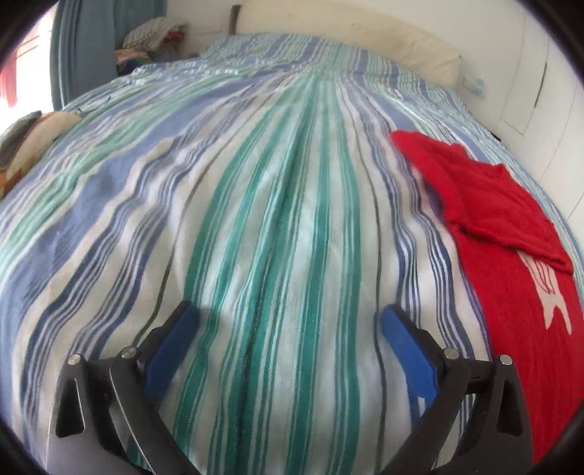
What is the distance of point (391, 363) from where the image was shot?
0.266 feet

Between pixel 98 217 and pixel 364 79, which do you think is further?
pixel 364 79

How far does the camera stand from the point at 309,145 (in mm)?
184

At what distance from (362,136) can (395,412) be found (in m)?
0.241

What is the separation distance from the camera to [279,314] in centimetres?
9.3

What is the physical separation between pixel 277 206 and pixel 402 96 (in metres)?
0.905

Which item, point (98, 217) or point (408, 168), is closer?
point (98, 217)

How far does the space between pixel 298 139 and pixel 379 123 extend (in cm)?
15.2

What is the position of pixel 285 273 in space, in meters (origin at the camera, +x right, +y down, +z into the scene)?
(-0.001, 0.015, 0.106)

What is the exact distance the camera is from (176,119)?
21.3 centimetres

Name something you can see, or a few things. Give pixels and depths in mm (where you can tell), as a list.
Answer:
- striped bedspread (277,205): 133 mm
- small red shirt (504,234)
- blue curtain (84,55)
- patterned cushion (26,146)

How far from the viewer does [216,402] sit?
6.9 centimetres

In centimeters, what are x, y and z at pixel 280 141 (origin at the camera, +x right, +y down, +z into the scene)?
(-0.7, -8.7, 18.3)

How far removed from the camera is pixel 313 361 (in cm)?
8.2

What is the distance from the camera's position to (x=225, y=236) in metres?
0.115

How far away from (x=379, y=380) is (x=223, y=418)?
6.5 centimetres

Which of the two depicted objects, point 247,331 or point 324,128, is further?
point 324,128

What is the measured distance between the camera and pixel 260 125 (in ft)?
0.657
